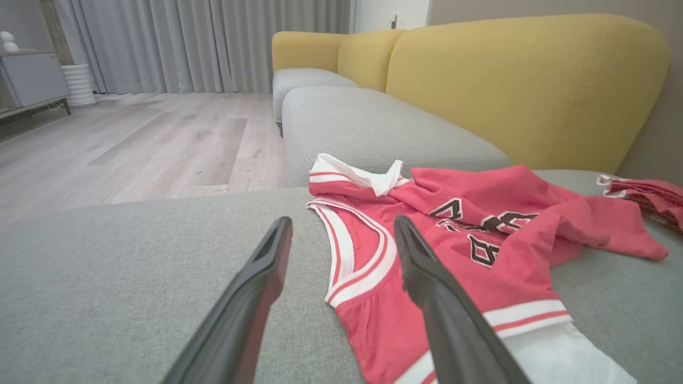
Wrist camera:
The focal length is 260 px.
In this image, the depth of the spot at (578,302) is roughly 0.206 m.
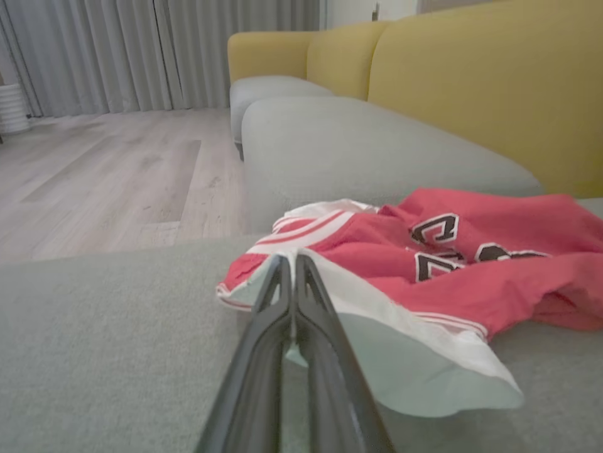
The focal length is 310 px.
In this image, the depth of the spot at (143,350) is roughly 0.194 m.
